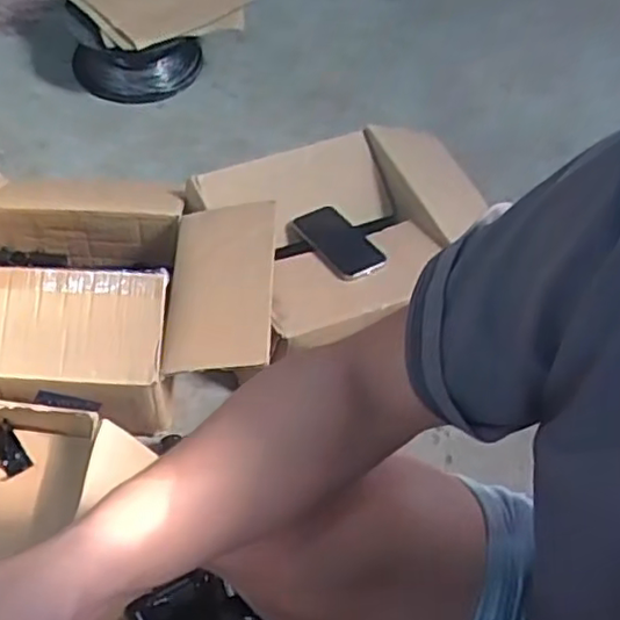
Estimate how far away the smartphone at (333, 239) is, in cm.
101.8
